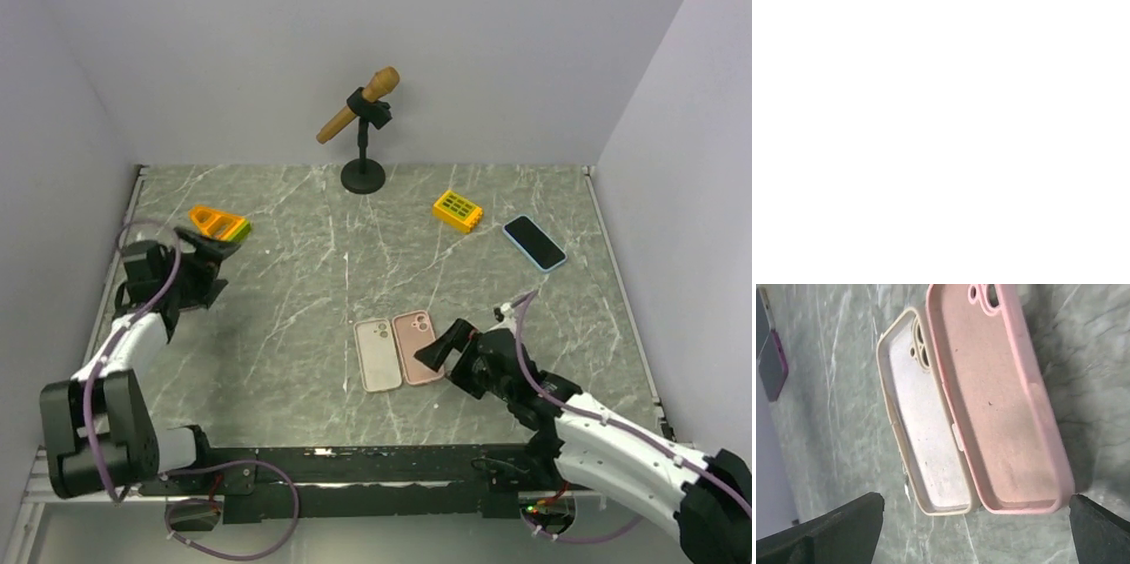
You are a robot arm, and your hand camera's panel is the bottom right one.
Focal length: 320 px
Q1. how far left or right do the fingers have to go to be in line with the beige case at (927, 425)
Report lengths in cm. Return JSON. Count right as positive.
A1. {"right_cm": -4.1}

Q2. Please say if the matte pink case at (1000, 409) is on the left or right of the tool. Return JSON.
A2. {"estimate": "right"}

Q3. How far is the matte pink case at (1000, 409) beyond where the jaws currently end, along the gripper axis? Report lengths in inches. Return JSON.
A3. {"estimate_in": 2.7}

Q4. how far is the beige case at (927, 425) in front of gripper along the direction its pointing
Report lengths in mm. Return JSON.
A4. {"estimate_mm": 99}

